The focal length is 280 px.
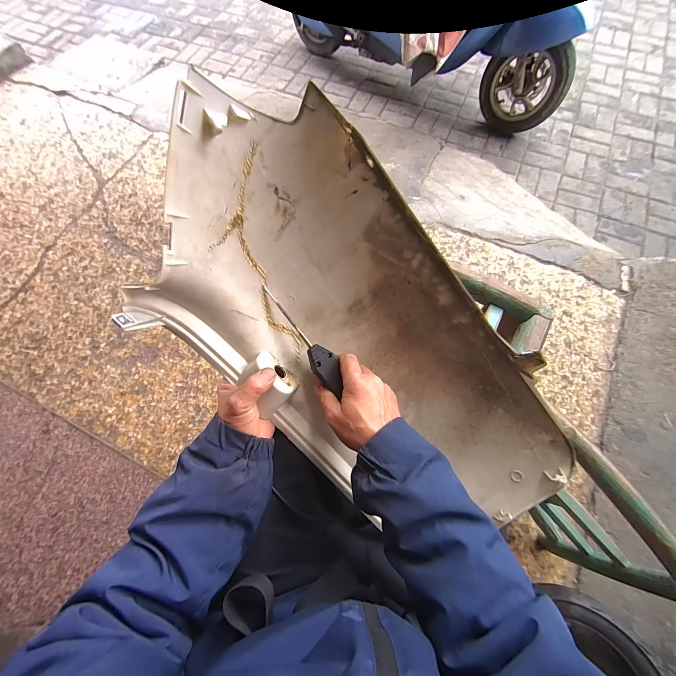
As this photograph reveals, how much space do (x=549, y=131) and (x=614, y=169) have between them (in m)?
0.393

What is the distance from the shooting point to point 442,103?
5.584ft

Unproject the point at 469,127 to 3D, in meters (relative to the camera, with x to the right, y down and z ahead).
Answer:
(0.751, -1.200, 1.620)

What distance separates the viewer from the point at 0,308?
1.067 m

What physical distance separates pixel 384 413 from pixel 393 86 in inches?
86.36

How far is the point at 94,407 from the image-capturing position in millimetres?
925

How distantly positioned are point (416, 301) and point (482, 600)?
297mm

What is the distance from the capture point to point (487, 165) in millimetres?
1453

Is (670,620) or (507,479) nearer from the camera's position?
(507,479)

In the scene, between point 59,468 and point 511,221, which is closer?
point 59,468

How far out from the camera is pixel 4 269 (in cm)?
113.3

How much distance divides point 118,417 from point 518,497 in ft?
3.584

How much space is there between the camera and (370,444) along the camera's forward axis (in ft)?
0.986

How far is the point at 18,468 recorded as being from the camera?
86.6 cm

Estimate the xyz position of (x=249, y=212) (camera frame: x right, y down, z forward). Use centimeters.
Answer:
(-9.8, -14.0, 31.6)

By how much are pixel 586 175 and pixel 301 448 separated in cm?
197.1

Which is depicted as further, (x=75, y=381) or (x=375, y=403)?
(x=75, y=381)

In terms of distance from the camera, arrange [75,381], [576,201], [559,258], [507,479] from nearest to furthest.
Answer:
[507,479] < [75,381] < [559,258] < [576,201]

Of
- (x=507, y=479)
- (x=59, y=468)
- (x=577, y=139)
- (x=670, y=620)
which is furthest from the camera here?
(x=577, y=139)

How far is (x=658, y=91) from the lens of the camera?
1.665 m

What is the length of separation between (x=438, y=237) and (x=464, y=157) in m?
0.663

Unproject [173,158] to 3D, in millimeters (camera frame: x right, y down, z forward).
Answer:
(-136, -148, 235)

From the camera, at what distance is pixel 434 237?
3.725 ft
